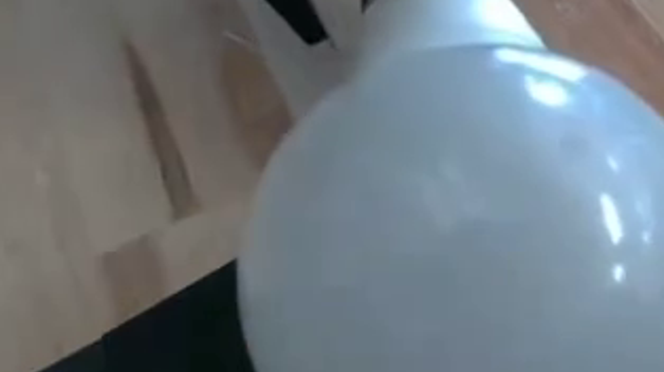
When the point at 620,345 and the point at 155,47 are compared by distance to the camera, the closer is the point at 620,345.
From the lens, the point at 430,102 is about 68 millimeters away.
Out of the point at 417,142 and the point at 206,149, closest to the camera is the point at 417,142.
From the viewpoint of this photo, the point at 318,180 is 70 millimeters away.
The 3D distance between the point at 648,315 and the point at 206,149 comes to 93 millimeters.
Along the camera's viewing axis, the point at 648,315 is 62 millimeters out.
Between the point at 318,180 and the point at 155,47, the distance is 92 millimeters.
